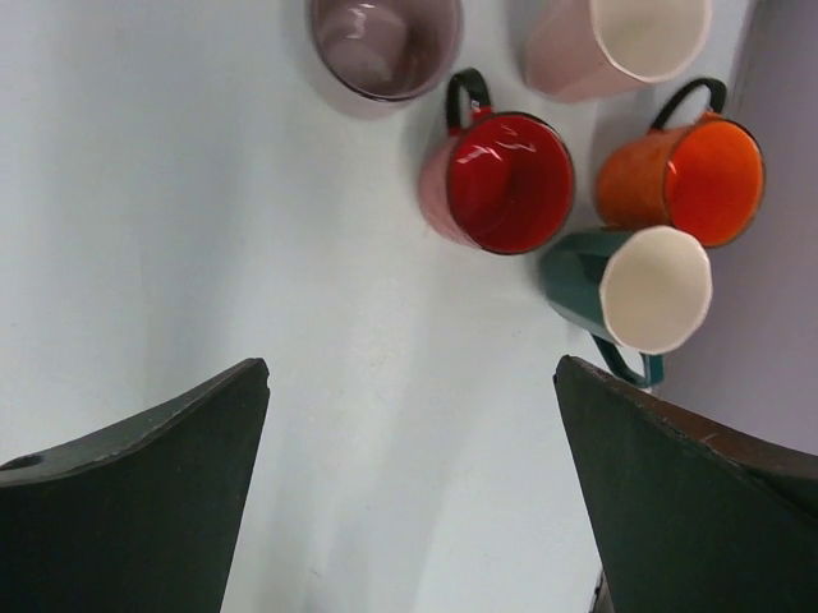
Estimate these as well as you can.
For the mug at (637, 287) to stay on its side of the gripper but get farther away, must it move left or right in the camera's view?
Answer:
Right
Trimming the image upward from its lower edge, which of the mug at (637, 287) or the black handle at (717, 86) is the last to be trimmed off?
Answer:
The black handle
